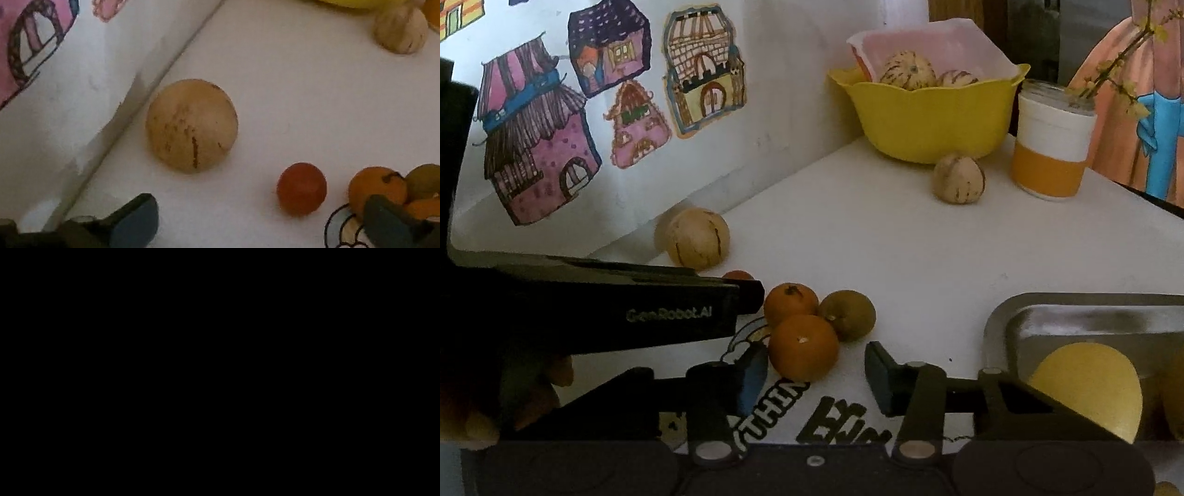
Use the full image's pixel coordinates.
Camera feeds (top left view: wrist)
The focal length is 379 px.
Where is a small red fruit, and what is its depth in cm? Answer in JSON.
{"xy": [302, 189], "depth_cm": 16.9}
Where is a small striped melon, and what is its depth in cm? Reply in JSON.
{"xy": [401, 29], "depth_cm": 30.0}
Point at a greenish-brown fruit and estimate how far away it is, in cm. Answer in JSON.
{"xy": [430, 180], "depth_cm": 17.4}
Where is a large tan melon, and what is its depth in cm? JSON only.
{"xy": [191, 126], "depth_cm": 16.9}
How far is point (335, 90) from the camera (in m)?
0.261
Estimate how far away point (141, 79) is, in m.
0.206
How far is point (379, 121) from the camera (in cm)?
24.2
